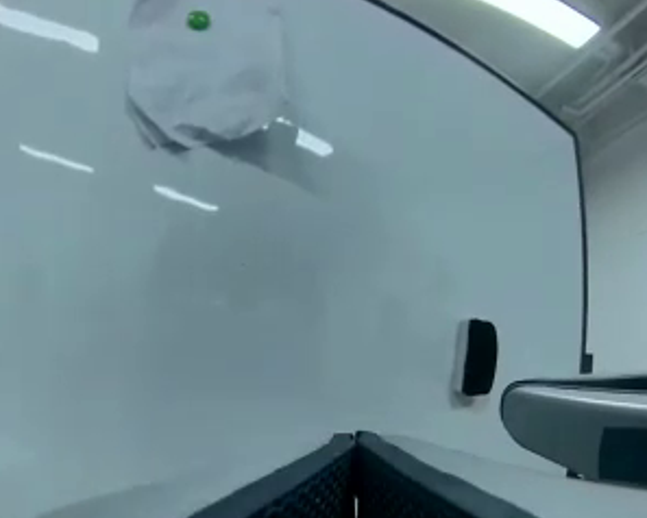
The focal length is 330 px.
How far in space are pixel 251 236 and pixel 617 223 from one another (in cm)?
265.3

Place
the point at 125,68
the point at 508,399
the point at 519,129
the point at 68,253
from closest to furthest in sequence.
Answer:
1. the point at 508,399
2. the point at 68,253
3. the point at 125,68
4. the point at 519,129

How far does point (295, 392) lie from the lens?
1.223ft

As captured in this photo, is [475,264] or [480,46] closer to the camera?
[475,264]

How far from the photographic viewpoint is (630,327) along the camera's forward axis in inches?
65.44

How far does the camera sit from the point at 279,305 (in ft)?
1.25

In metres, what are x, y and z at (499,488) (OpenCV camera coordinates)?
(0.040, 0.052, 0.059)

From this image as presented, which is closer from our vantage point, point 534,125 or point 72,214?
point 72,214

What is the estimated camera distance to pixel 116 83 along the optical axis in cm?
33.6

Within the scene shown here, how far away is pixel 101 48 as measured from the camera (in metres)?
0.33

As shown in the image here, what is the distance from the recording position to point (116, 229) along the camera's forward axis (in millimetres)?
324

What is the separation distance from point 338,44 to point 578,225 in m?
0.66

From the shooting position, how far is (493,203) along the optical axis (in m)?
0.54

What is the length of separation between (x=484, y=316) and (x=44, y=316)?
0.59m

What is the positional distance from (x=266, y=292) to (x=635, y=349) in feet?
8.18

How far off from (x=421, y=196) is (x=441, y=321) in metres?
0.19

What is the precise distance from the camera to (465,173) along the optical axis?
1.711 feet

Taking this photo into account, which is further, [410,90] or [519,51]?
[519,51]

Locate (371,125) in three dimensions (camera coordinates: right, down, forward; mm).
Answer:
(69, -197, 461)

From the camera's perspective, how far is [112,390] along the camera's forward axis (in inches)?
11.81

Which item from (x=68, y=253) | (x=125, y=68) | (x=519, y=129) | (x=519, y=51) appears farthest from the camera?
(x=519, y=51)

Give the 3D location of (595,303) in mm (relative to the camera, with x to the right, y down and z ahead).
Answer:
(2007, 319, 1981)

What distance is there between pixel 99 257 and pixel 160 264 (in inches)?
2.58
